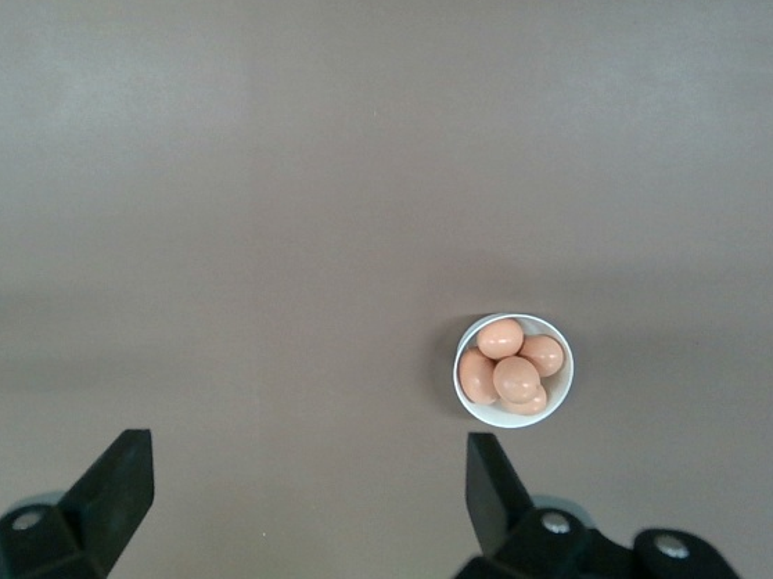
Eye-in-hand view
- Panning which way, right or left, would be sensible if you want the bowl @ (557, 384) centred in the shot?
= right
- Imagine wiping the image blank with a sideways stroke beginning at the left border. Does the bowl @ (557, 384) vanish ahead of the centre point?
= no
